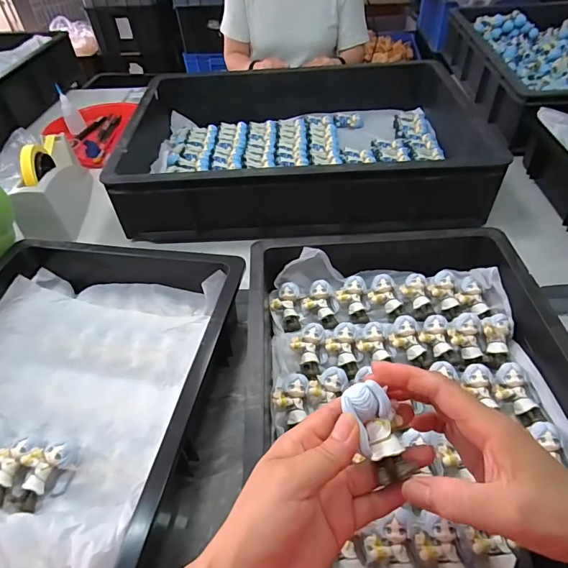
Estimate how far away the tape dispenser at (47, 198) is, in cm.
71.2
